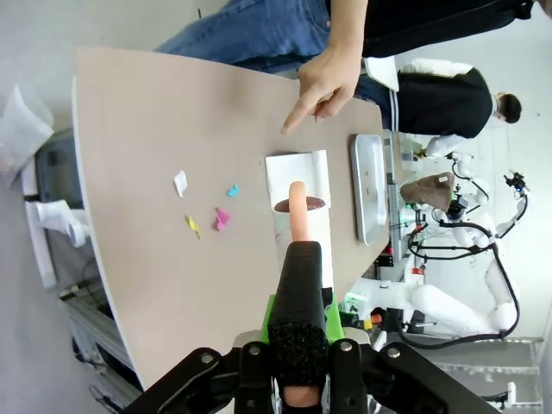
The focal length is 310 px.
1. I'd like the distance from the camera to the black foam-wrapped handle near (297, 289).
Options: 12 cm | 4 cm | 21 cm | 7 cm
12 cm
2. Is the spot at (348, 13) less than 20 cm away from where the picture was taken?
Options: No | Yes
No
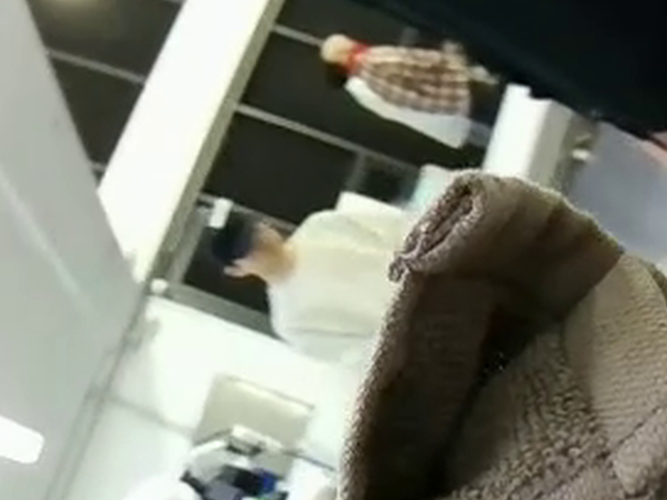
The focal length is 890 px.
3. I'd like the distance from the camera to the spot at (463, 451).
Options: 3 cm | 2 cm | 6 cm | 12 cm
12 cm
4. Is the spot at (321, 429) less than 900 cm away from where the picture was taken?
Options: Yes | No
Yes
